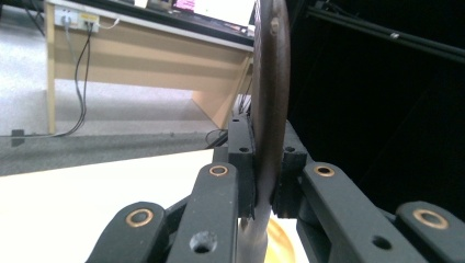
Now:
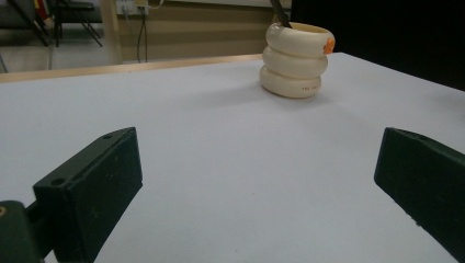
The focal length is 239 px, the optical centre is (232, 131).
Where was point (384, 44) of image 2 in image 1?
[349, 121]
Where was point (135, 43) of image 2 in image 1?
[74, 61]
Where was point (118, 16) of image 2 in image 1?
[56, 27]
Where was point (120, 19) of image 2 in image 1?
[57, 30]
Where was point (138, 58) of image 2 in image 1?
[76, 79]
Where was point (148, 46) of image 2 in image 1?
[90, 67]
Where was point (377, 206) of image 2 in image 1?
out of view
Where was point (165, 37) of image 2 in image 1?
[114, 60]
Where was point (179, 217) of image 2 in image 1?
out of view
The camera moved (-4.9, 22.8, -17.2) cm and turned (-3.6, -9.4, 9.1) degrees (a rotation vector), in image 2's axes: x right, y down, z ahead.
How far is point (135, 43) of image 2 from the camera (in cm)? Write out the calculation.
Match in image 1: (74, 61)
Lens distortion: small
With the camera's turn undone = (74, 61) rotated by (3.6, 9.4, -9.1) degrees = (114, 73)
Disparity in y = 73 − 43 = 30 px
Pixels from centre = 73 − 131 = -58 px
Depth = (focal length × move down − pixels from centre × move ahead) ÷ disparity = (239 × 22.8 − (-58) × (-17.2)) ÷ 30 = (5449.2 − 997.6) ÷ 30 = 4451.6 ÷ 30 = 148.4 cm
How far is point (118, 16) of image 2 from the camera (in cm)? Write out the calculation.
Match in image 1: (56, 27)
Lens distortion: small
With the camera's turn undone = (56, 27) rotated by (3.6, 9.4, -9.1) degrees = (93, 45)
Disparity in y = 45 − 16 = 29 px
Pixels from centre = 45 − 131 = -86 px
Depth = (focal length × move down − pixels from centre × move ahead) ÷ disparity = (239 × 22.8 − (-86) × (-17.2)) ÷ 29 = (5449.2 − 1479.2) ÷ 29 = 3970 ÷ 29 = 136.9 cm
